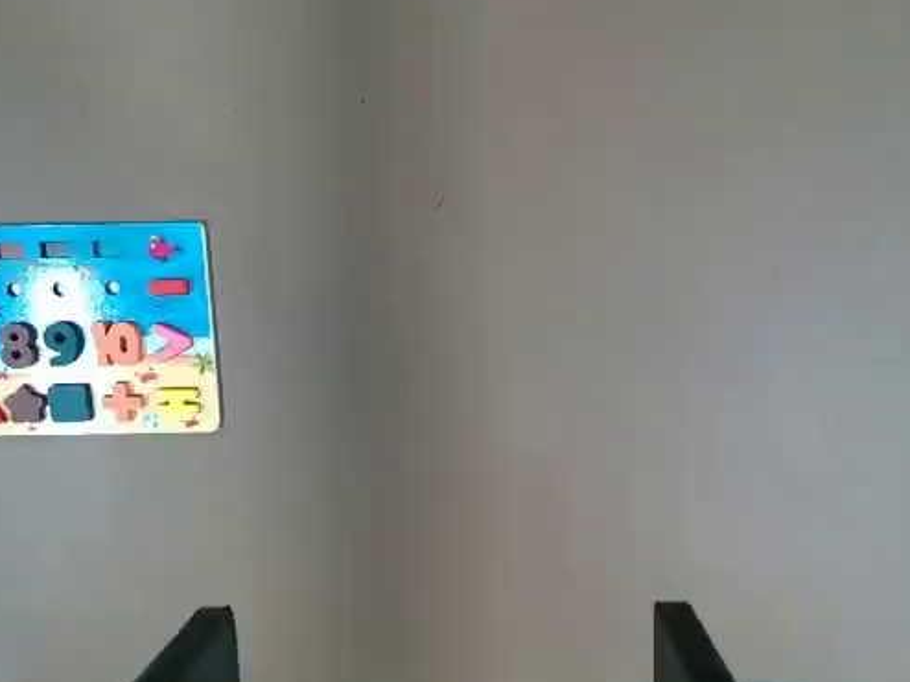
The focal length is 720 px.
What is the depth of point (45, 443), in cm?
62.2
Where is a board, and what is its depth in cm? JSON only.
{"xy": [39, 330], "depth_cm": 60.1}
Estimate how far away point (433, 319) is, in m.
0.603
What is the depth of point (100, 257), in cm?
59.2
